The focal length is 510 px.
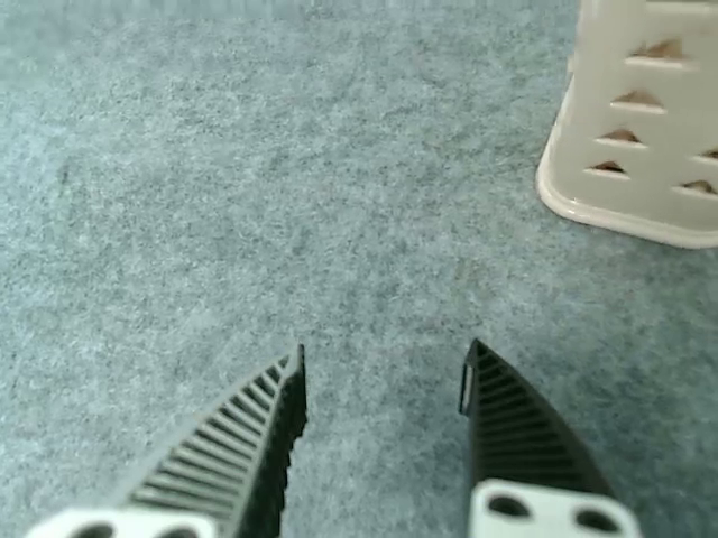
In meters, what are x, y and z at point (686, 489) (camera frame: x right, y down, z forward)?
(0.089, 0.059, 0.133)

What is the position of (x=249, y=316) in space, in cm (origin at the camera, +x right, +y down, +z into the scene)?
(-3.3, 1.8, 17.1)

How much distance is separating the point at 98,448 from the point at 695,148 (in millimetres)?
189

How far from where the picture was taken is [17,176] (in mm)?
208

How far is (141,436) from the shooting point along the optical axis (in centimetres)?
16.4

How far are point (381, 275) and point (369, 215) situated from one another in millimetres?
22

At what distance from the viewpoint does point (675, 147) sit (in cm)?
12.2

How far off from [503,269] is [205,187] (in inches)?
4.34

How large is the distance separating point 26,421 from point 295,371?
116mm

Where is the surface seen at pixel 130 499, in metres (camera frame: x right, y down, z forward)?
(-0.034, 0.037, 0.080)

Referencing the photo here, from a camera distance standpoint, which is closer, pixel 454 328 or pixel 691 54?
pixel 691 54

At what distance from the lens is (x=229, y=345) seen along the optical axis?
0.169 meters

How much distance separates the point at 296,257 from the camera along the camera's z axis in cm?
17.5

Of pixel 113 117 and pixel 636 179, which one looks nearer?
pixel 636 179

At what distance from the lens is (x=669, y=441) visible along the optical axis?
137 mm

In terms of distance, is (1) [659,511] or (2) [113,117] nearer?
(1) [659,511]

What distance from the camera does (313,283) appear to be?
171 millimetres

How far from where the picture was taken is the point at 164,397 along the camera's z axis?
167mm

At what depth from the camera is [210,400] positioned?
163mm

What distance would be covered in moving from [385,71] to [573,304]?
109 millimetres

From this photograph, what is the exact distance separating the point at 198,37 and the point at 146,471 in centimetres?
18.7

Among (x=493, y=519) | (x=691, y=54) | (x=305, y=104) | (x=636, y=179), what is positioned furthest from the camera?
(x=305, y=104)

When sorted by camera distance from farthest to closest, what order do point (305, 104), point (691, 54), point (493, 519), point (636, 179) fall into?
1. point (305, 104)
2. point (636, 179)
3. point (691, 54)
4. point (493, 519)
